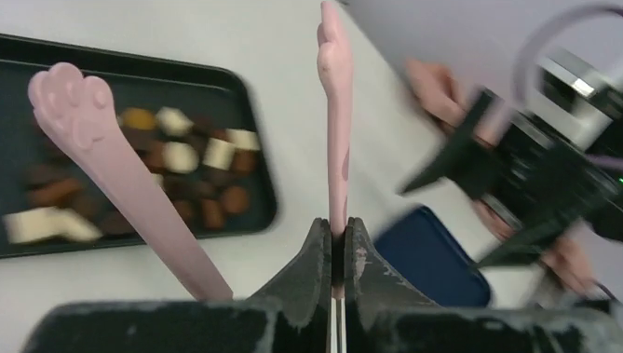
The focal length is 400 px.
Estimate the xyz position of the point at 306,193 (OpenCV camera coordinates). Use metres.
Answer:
(-0.005, 0.022, 0.543)

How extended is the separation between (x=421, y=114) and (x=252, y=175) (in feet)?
1.35

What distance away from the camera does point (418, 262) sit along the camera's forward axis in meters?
0.57

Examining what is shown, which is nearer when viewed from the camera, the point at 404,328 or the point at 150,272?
the point at 404,328

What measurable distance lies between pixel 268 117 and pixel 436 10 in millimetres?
459

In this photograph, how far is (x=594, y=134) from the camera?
326 mm

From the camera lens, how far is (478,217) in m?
0.69

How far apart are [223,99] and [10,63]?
226mm

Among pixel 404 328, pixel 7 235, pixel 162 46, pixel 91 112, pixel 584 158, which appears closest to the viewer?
pixel 404 328

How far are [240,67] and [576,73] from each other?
1.474 feet

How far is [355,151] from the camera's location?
2.069 ft

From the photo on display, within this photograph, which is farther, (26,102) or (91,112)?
(26,102)

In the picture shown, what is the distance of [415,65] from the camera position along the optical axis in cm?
77.1

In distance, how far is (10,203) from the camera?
380 mm

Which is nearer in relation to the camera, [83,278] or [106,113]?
[106,113]

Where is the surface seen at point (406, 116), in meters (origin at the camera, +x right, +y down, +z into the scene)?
(0.181, -0.113, 0.750)

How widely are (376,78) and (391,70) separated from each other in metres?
0.06

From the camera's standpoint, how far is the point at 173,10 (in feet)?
1.98

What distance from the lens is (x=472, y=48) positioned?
77.3 centimetres

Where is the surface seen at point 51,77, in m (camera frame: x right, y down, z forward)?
(-0.067, -0.026, 0.110)

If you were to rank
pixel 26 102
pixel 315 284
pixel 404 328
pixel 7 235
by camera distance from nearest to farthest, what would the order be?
pixel 404 328, pixel 315 284, pixel 7 235, pixel 26 102

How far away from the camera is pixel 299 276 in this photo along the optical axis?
91mm

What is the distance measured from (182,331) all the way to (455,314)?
0.073 ft
